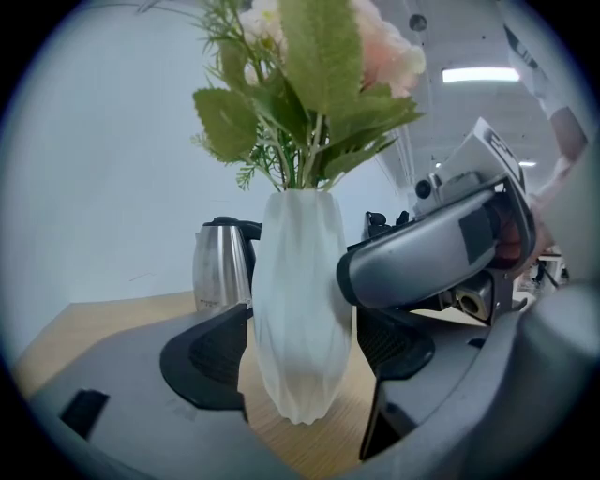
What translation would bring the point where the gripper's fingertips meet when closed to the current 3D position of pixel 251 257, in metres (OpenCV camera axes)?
(-0.121, -0.010, 0.185)

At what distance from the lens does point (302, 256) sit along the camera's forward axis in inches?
2.54

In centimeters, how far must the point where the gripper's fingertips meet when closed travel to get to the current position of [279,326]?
5.3

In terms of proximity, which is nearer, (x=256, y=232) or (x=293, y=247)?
(x=293, y=247)

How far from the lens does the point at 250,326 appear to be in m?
0.250

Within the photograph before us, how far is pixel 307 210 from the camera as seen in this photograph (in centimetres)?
6.7

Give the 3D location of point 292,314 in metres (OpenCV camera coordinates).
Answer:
(-0.006, 0.036, 0.061)

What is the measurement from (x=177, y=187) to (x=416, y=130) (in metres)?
4.686

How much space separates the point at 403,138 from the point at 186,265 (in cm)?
336.3

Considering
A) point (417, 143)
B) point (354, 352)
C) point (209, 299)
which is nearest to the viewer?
point (354, 352)

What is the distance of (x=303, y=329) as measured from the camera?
0.060 meters

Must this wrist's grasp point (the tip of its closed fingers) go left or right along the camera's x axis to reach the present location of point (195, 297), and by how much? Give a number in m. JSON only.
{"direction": "left", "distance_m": 0.233}

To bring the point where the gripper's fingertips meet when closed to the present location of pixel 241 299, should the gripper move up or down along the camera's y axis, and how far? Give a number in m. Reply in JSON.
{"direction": "down", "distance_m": 0.074}

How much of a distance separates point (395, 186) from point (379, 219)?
2574 millimetres

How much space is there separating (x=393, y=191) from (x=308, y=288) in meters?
3.743

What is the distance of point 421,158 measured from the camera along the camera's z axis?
3151mm

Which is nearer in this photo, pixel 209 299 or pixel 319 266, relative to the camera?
pixel 319 266

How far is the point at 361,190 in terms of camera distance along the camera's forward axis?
54.77 inches

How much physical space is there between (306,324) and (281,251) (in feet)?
0.121

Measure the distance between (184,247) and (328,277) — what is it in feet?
1.553

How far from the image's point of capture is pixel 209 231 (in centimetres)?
25.4

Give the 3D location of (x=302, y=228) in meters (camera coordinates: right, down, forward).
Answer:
(-0.001, -0.004, 0.066)

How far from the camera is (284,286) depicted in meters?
0.064

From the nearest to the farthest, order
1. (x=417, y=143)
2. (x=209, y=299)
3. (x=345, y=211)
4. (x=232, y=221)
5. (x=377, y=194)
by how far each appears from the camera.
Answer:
(x=209, y=299), (x=232, y=221), (x=345, y=211), (x=377, y=194), (x=417, y=143)

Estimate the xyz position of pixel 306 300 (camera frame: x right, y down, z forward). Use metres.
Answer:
(0.001, 0.029, 0.062)

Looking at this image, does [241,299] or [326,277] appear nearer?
[326,277]

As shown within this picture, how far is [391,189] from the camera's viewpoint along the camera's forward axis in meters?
2.804
